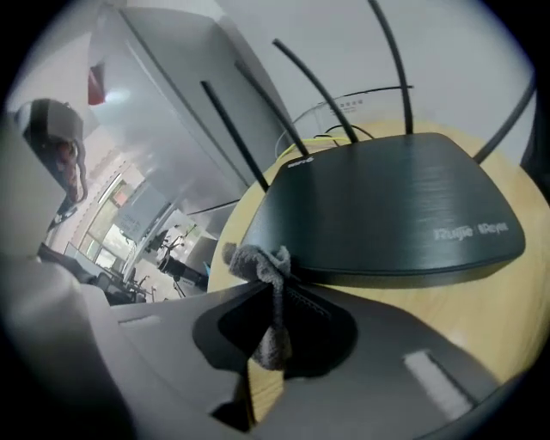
Identify whichever of the spot at pixel (300, 201) and the spot at pixel (234, 306) lies farther from the camera.
spot at pixel (300, 201)
depth from camera for the router near (388, 215)
Use millimeters.
73
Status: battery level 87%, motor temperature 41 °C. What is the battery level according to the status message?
The battery level is 87%.
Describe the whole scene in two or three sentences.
A dark router with several upright antennas sits on a round, yellowish wooden surface, with a grey gripper in front of it holding a piece of fuzzy grey material. Behind it are a pale wall and a tall grey cabinet-like object, and a cluttered room with a window can be seen on the left. The view is rounded and distorted, with dark corners.
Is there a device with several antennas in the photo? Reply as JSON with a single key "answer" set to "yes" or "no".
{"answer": "yes"}
How far does the camera sit from the spot at pixel (369, 216)? Use millimeters.
80
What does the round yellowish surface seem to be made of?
It seems to be made of wood.
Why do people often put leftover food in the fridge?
The cold slows the growth of bacteria, so the food stays fresh for longer.
